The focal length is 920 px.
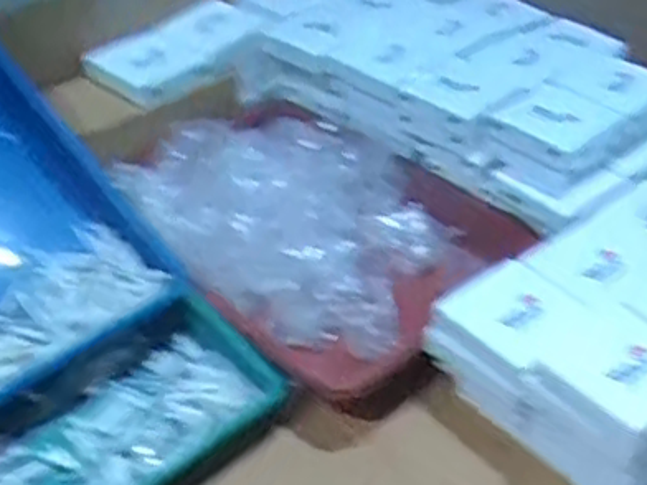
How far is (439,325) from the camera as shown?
66.7 cm

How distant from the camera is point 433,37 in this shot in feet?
2.917

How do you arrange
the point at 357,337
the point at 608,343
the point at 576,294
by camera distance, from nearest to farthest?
the point at 608,343, the point at 576,294, the point at 357,337

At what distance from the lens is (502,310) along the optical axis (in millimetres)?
660

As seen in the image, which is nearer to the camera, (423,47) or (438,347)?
(438,347)

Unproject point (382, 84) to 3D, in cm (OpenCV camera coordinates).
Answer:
(5.3, -14.2, 82.8)

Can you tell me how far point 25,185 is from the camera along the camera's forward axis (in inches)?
28.69

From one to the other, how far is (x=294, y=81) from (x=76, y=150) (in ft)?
0.850

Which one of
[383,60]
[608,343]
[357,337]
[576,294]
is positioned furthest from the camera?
[383,60]

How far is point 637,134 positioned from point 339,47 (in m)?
0.279

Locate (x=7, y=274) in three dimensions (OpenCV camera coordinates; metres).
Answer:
(-0.236, 0.024, 0.687)

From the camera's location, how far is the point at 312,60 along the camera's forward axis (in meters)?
0.878

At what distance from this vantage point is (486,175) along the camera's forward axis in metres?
0.790

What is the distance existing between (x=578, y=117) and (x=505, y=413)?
264 millimetres

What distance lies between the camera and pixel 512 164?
2.520 feet

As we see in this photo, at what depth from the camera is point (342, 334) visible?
730 millimetres

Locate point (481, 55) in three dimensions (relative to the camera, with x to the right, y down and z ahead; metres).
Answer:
(0.143, -0.170, 0.833)

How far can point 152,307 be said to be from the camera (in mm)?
694

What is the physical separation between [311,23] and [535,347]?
1.360 ft

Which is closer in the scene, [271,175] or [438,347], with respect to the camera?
[438,347]

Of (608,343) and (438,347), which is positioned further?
(438,347)

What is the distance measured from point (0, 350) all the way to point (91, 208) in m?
0.137

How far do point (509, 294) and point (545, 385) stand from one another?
9.8cm
